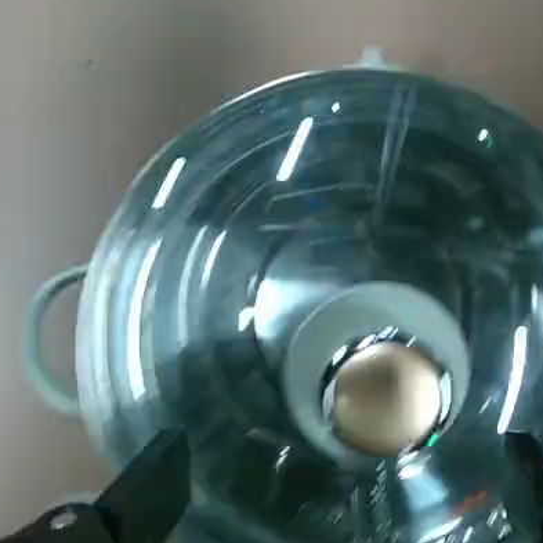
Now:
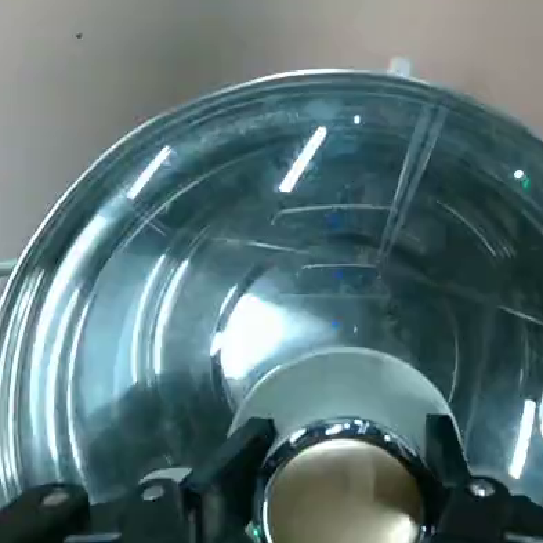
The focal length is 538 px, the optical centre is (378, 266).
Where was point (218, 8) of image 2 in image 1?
[206, 22]
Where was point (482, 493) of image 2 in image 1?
on the gripper
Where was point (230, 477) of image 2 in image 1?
on the gripper
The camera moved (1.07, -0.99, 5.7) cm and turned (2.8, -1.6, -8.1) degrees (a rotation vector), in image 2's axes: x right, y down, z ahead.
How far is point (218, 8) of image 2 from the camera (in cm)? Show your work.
Match in image 1: (206, 22)
Lens distortion: small
Without the rotation = (206, 22) rotated by (-2.8, 1.6, 8.1) degrees = (259, 35)
Parallax in x = 259 - 218 = 41 px
Pixels from centre = 259 - 378 = -119 px
Depth = (focal length * move right - pixels from centre * move ahead) / parallax = (538 * 1.07 - (-119) * 5.7) / 41 = (575.66 - (-678.3)) / 41 = 1253.96 / 41 = 30.6 cm
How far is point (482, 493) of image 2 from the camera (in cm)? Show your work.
Match in image 1: it moves with the camera, so can't triangulate
Estimated depth ~ 10.4 cm
